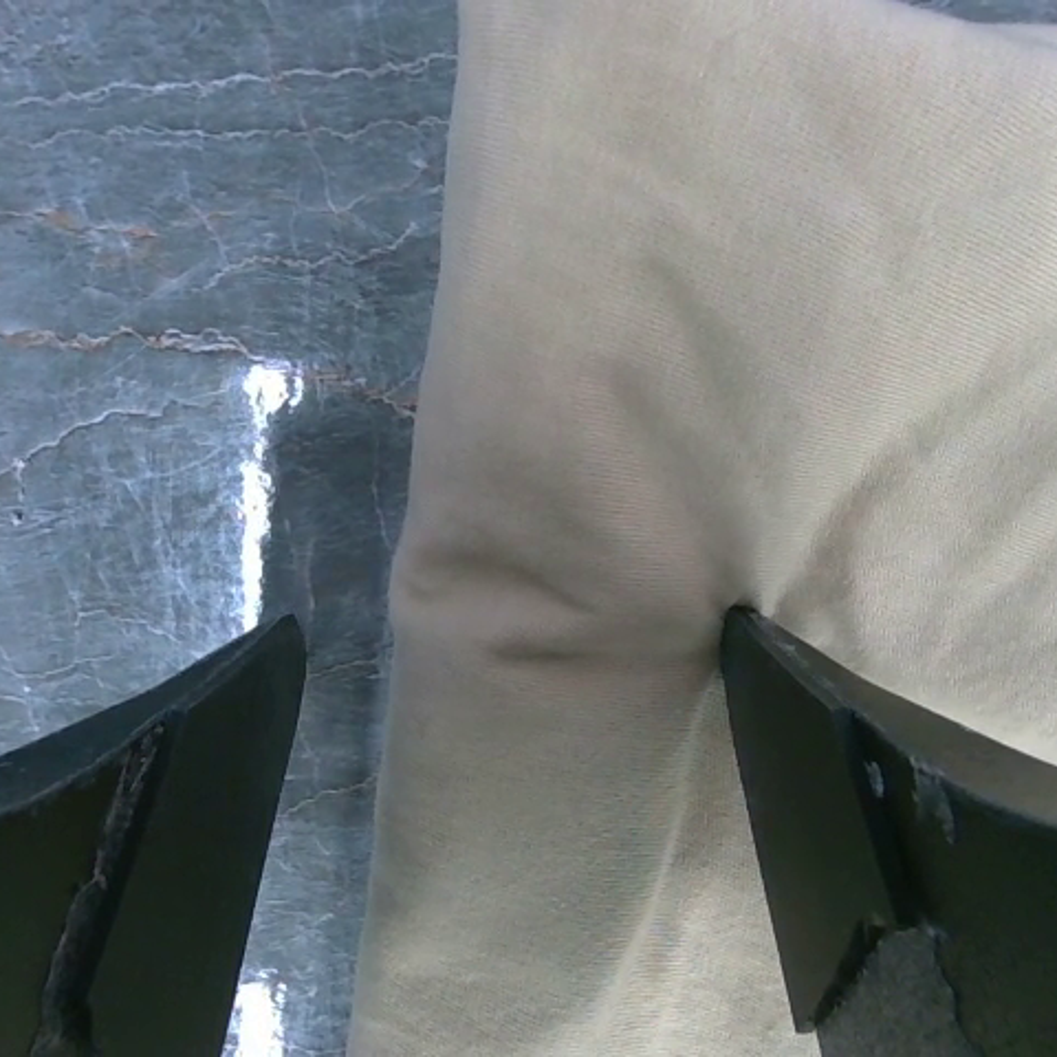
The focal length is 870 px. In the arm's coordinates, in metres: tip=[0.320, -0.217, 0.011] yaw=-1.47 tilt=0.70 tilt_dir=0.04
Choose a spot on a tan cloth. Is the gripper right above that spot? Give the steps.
Tan cloth: at (824, 318)
Where the gripper would land: (511, 639)
Gap right in the image ~ 0.050 m
Gap up in the image ~ 0.054 m
Image right, in the arm's axes = (cos(yaw), sin(yaw)) = (cos(-1.47), sin(-1.47)) = (0.101, -0.995)
Image up, in the arm's axes = (-sin(yaw), cos(yaw)) = (0.995, 0.101)
Move = gap right * image right + gap up * image up = 0.050 * (0.101, -0.995) + 0.054 * (0.995, 0.101) = (0.059, -0.044) m
Target = tip + move = (0.320, -0.217) + (0.059, -0.044) = (0.379, -0.261) m
Distance to move = sqrt(0.059**2 + (-0.044)**2) = 0.074 m
Lined up (within 0.02 m)? 0.074 >= 0.02, so no
